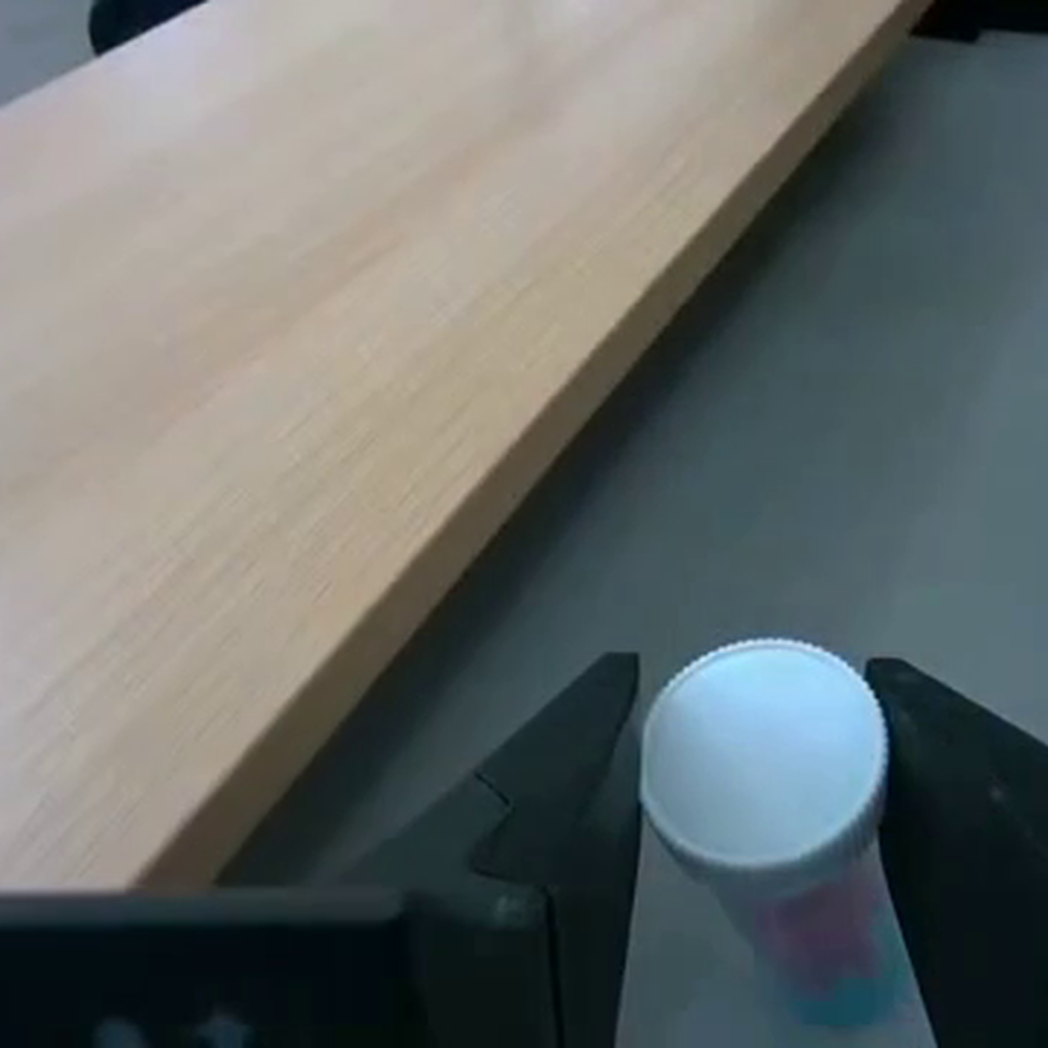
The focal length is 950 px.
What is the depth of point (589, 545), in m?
0.19
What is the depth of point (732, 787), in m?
0.09
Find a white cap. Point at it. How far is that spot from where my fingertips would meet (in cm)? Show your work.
Where the fingertips would meet: pixel (756, 697), depth ≈ 11.0 cm
White cap: pixel (767, 761), depth ≈ 9.2 cm
Forward = object depth − fingertip depth = 9.2 − 11.0 = -1.8 cm
Right of the fingertips ≈ -0.1 cm
Down from the fingertips ≈ 0.3 cm
Straight-line distance = √(forward² + right² + down²) = √((-1.8)² + (-0.1)² + 0.3²) = 1.8 cm
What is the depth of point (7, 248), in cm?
19.7
